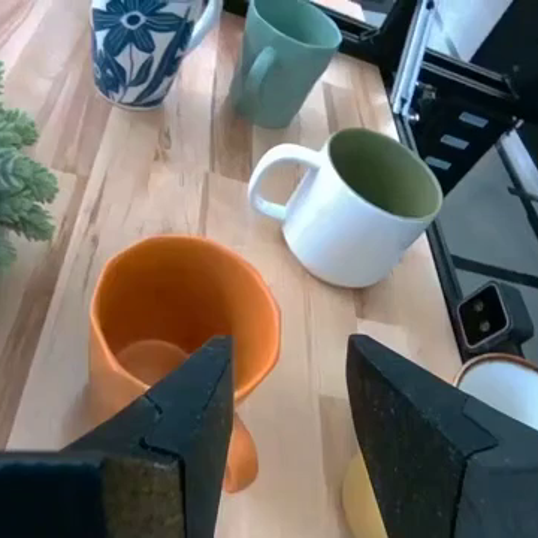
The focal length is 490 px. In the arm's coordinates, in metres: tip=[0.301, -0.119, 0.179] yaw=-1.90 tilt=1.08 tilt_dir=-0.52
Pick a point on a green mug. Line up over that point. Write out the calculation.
Green mug: at (301, 45)
Going straight down, the gripper lands at: (149, 535)
Offset right in the image ≈ 0.062 m
Offset up in the image ≈ 0.361 m
Image right, in the arm's axes = (cos(yaw), sin(yaw)) = (cos(-1.90), sin(-1.90)) = (-0.323, -0.946)
Image up, in the arm's axes = (-sin(yaw), cos(yaw)) = (0.946, -0.323)
Move = offset right × image right + offset up × image up = 0.062 × (-0.323, -0.946) + 0.361 × (0.946, -0.323) = (0.321, -0.175) m
New position = tip + move = (0.301, -0.119) + (0.321, -0.175) = (0.622, -0.294) m
Distance to move = √(0.321² + (-0.175)²) = 0.366 m
Lined up before moving (within 0.02 m)? 0.366 ≥ 0.02, so no
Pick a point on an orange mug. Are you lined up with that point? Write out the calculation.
Orange mug: at (181, 293)
Going straight down, the gripper lands at: (149, 535)
Offset right in the image ≈ -0.008 m (measured parallel to the ground, though from here the point appears right of the landing spot)
Offset up in the image ≈ 0.109 m
Image right, in the arm's axes = (cos(yaw), sin(yaw)) = (cos(-1.90), sin(-1.90)) = (-0.323, -0.946)
Image up, in the arm's axes = (-sin(yaw), cos(yaw)) = (0.946, -0.323)
Move = offset right × image right + offset up × image up = -0.008 × (-0.323, -0.946) + 0.109 × (0.946, -0.323) = (0.106, -0.028) m
New position = tip + move = (0.301, -0.119) + (0.106, -0.028) = (0.407, -0.147) m
Distance to move = √(0.106² + (-0.028)²) = 0.110 m
Lined up (within 0.02 m)? 0.110 ≥ 0.02, so no
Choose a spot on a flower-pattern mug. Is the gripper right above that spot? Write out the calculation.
Flower-pattern mug: at (148, 30)
Going straight down, the gripper lands at: (149, 535)
Offset right in the image ≈ -0.062 m
Offset up in the image ≈ 0.327 m
Image right, in the arm's axes = (cos(yaw), sin(yaw)) = (cos(-1.90), sin(-1.90)) = (-0.323, -0.946)
Image up, in the arm's axes = (-sin(yaw), cos(yaw)) = (0.946, -0.323)
Move = offset right × image right + offset up × image up = -0.062 × (-0.323, -0.946) + 0.327 × (0.946, -0.323) = (0.329, -0.047) m
New position = tip + move = (0.301, -0.119) + (0.329, -0.047) = (0.630, -0.166) m
Distance to move = √(0.329² + (-0.047)²) = 0.332 m
Lined up (within 0.02 m)? 0.332 ≥ 0.02, so no
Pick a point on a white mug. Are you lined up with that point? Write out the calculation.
White mug: at (357, 214)
Going straight down, the gripper lands at: (149, 535)
Offset right in the image ≈ 0.103 m
Offset up in the image ≈ 0.191 m
Image right, in the arm's axes = (cos(yaw), sin(yaw)) = (cos(-1.90), sin(-1.90)) = (-0.323, -0.946)
Image up, in the arm's axes = (-sin(yaw), cos(yaw)) = (0.946, -0.323)
Move = offset right × image right + offset up × image up = 0.103 × (-0.323, -0.946) + 0.191 × (0.946, -0.323) = (0.147, -0.159) m
New position = tip + move = (0.301, -0.119) + (0.147, -0.159) = (0.448, -0.278) m
Distance to move = √(0.147² + (-0.159)²) = 0.217 m
Lined up (within 0.02 m)? 0.217 ≥ 0.02, so no
